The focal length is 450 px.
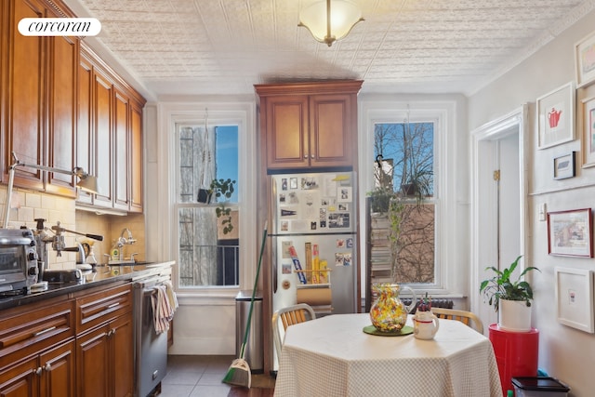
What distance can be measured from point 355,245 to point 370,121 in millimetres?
1460

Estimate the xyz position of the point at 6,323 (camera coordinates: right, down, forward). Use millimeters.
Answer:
(-1107, 475, 1717)

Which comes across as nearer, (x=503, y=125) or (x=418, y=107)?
(x=503, y=125)

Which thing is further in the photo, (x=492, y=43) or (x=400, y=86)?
(x=400, y=86)

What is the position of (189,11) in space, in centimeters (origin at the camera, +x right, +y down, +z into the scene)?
(-67, -115, 278)

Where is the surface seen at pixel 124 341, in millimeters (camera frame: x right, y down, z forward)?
(-1133, 935, 2943)

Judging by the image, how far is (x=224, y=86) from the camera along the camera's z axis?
427 cm

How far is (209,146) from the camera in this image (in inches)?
185

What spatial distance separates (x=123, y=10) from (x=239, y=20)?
71cm

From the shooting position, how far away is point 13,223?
245cm

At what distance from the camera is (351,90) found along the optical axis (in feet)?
13.0

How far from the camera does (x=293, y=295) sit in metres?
3.73

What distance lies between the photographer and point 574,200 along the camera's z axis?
9.25 ft

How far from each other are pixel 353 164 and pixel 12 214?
256cm

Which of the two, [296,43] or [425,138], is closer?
[296,43]

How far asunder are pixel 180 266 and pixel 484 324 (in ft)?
9.84

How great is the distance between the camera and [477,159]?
4.27 meters

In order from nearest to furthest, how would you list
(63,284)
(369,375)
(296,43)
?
(369,375), (63,284), (296,43)

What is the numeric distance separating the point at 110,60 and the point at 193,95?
3.81 ft

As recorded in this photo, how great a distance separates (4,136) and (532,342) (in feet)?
11.0

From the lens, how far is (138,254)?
174 inches

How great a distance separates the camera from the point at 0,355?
1.67 meters

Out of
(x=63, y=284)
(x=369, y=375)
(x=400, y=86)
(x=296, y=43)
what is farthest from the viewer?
(x=400, y=86)
